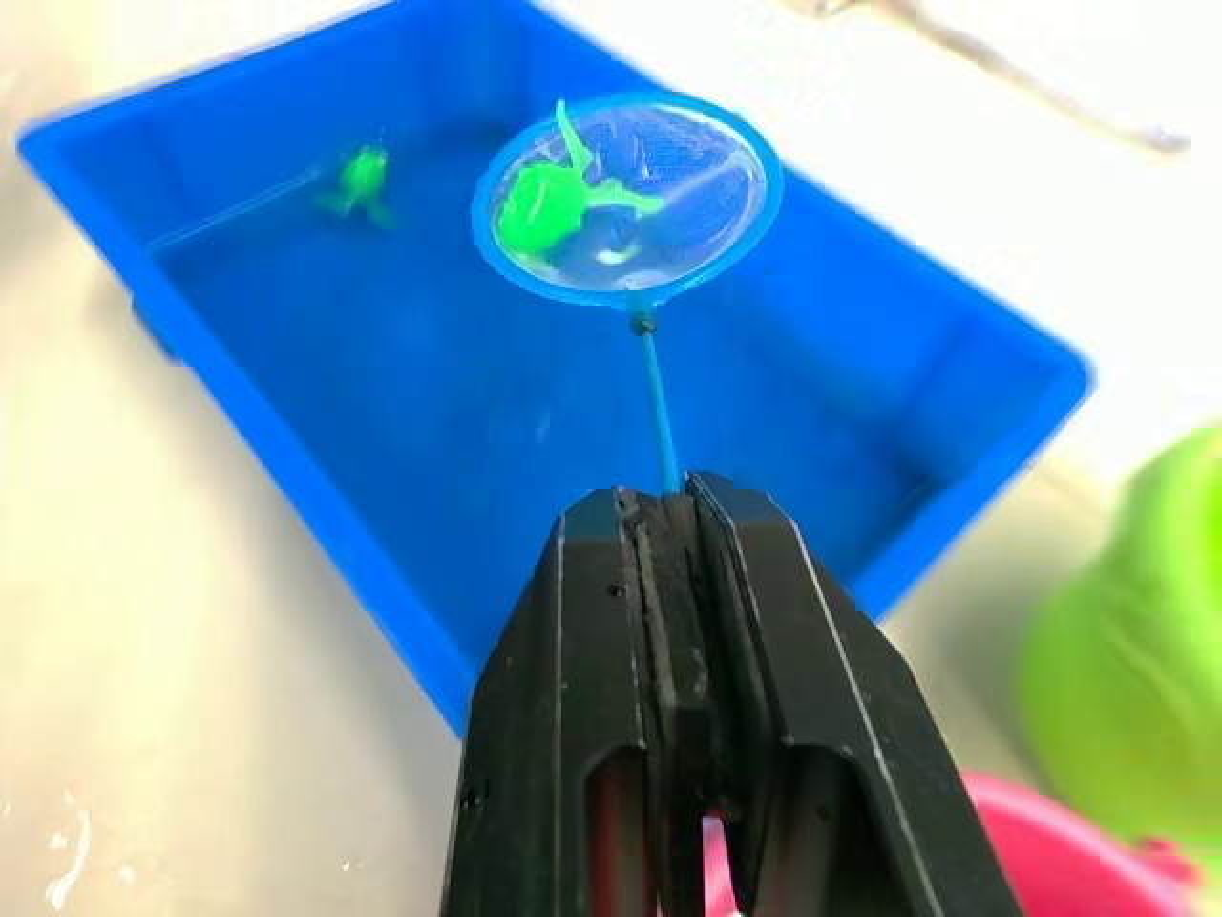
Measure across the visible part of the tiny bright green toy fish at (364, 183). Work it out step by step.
Actual span ≈ 2.9 cm
Edge pixels: (357, 208), (375, 147)
Apparent span = √((375 − 357)² + (208 − 147)²) = 64 px
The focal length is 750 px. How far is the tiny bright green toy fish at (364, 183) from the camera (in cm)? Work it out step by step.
Distance = focal length × actual span / apparent span = 750 × 2.9 / 64 = 34.0 cm
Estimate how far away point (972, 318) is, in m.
0.227
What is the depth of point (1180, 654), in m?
0.152
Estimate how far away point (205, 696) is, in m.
0.221
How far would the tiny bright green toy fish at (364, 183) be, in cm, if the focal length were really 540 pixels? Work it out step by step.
Distance = focal length × actual span / apparent span = 540 × 2.9 / 64 = 24.5 cm
